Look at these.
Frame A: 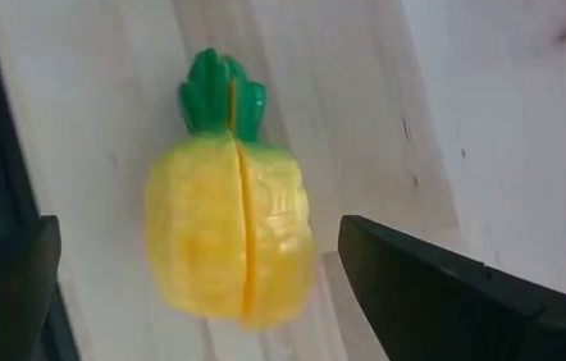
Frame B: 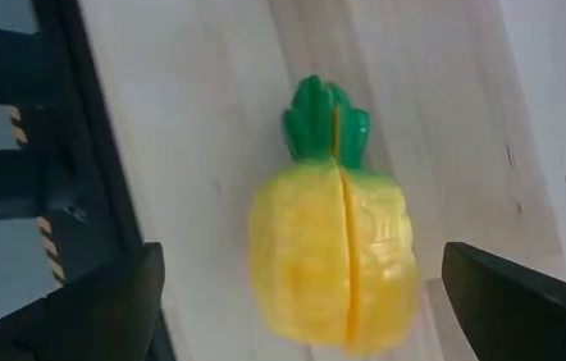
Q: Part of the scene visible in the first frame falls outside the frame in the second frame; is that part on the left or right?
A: right
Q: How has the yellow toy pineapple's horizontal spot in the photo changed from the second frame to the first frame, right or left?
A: left
